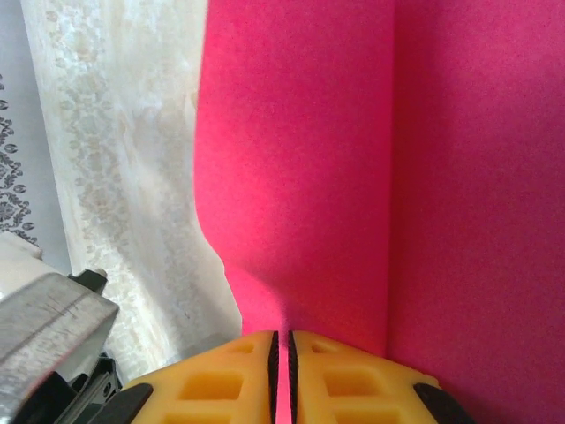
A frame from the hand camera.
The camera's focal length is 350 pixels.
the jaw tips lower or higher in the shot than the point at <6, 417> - higher
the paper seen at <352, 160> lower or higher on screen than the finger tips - higher
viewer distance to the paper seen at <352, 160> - 7 centimetres
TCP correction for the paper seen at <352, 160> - right by 1 centimetre, up by 5 centimetres
